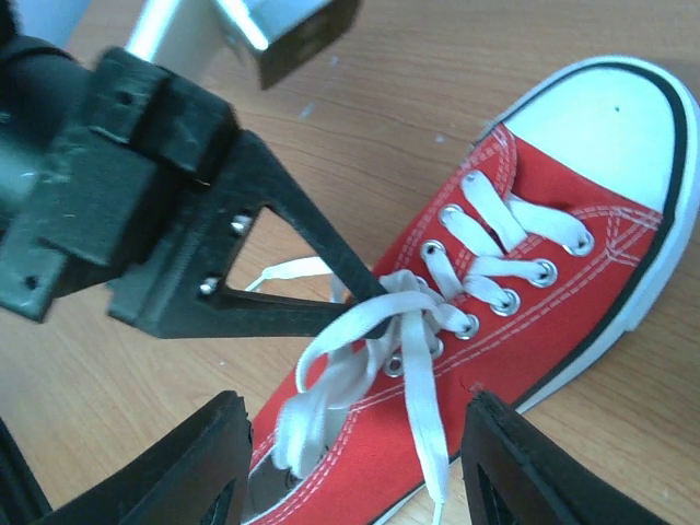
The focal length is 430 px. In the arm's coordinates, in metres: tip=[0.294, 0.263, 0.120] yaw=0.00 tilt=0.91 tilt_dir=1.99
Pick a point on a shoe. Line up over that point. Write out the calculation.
Shoe: pixel (545, 248)
Where the gripper would land: (427, 416)
Offset right in the picture ≈ 0.041 m
Offset up in the picture ≈ 0.055 m
Picture right, in the arm's axes = (cos(yaw), sin(yaw)) = (cos(0.00), sin(0.00)) = (1.000, 0.000)
Picture up, in the arm's axes = (-sin(yaw), cos(yaw)) = (0.000, 1.000)
Move = offset right * picture right + offset up * picture up = 0.041 * (1.000, 0.000) + 0.055 * (0.000, 1.000) = (0.041, 0.055) m
New position = tip + move = (0.294, 0.263) + (0.041, 0.055) = (0.335, 0.318) m
Length of the move = sqrt(0.041^2 + 0.055^2) = 0.069 m
Lined up before moving (within 0.02 m)? 0.069 >= 0.02, so no
